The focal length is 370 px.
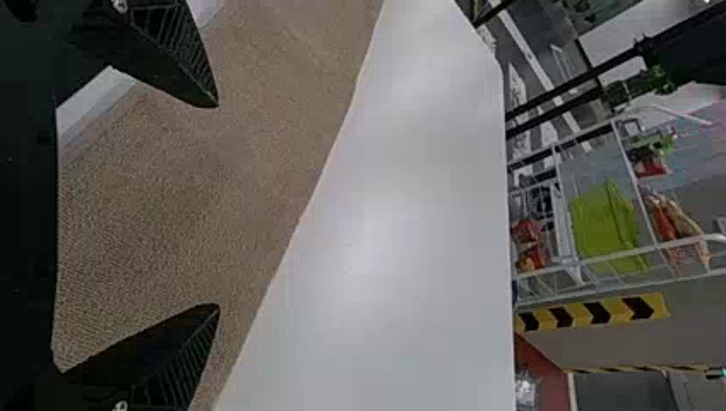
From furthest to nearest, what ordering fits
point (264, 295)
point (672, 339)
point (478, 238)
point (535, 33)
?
point (535, 33) → point (672, 339) → point (478, 238) → point (264, 295)

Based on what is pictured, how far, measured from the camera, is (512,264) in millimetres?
1690

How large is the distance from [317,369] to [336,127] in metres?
0.259

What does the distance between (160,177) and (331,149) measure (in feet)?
0.619

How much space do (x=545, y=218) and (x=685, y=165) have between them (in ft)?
2.493

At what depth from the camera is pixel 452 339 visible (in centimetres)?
46.0

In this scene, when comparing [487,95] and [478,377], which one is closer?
[478,377]

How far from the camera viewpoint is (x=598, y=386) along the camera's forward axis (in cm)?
303.6

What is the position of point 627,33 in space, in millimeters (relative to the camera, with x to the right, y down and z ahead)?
(6520, -4298, 9275)

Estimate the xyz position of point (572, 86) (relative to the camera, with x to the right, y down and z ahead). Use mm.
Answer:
(1137, -655, 2058)

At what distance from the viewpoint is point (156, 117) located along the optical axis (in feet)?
0.921

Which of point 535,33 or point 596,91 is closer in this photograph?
point 596,91

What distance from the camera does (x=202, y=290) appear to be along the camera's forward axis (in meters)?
0.269

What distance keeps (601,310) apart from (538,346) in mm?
559

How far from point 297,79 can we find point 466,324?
0.374 metres

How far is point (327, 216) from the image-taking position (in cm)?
38.4

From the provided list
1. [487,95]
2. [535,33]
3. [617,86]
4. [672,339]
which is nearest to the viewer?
[487,95]

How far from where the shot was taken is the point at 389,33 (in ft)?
2.043

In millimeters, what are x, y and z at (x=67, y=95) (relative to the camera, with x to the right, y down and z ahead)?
(-201, -73, 246)

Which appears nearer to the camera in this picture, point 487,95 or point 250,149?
point 250,149

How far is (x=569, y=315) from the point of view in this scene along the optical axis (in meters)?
2.076

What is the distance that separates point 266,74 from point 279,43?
50mm

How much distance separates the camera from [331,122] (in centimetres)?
43.1
